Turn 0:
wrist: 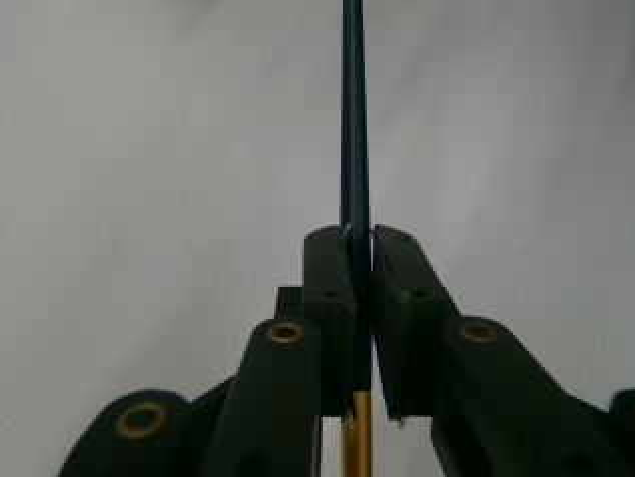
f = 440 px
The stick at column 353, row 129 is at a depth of 0.095 m.
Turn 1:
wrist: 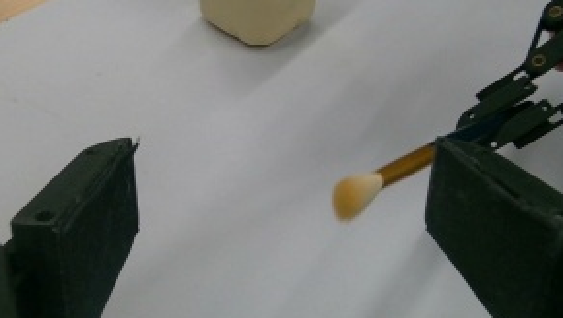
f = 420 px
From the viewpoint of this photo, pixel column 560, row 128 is 0.313 m away.
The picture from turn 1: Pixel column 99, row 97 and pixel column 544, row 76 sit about 0.345 m from each other.
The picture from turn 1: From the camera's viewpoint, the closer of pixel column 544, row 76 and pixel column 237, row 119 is pixel column 237, row 119.
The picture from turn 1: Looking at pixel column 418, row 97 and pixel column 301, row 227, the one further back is pixel column 418, row 97.
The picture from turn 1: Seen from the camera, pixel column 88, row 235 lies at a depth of 0.072 m.
